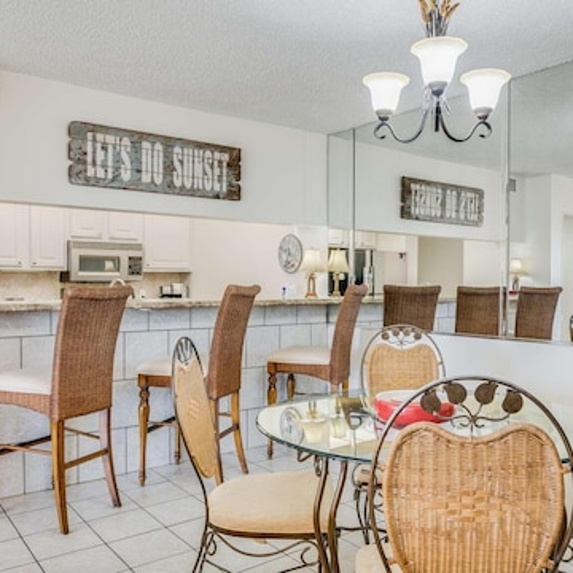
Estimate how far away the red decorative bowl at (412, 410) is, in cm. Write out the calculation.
Endpoints: (373, 409), (455, 409)
True size: about 26.3 cm
Size in pixels = 455 - 373 = 82 px
Focal length: about 590 px
Distance from the camera = focal length * true size / size in pixels = 590 * 26.3 / 82 = 189.2 cm
